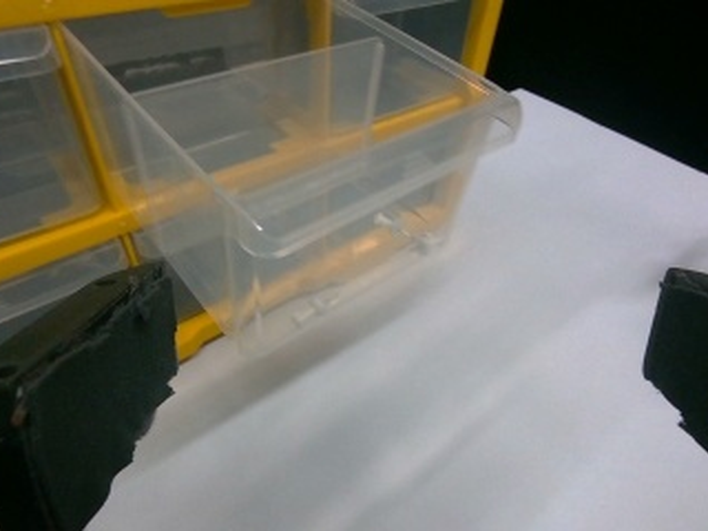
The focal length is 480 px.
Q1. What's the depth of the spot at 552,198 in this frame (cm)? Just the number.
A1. 47.1

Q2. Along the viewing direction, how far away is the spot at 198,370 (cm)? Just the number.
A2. 30.4

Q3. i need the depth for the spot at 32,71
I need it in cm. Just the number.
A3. 16.6

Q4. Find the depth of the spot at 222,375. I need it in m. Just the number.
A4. 0.303

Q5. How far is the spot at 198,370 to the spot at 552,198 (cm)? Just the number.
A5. 36.4

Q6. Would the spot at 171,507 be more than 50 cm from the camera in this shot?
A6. Nope.

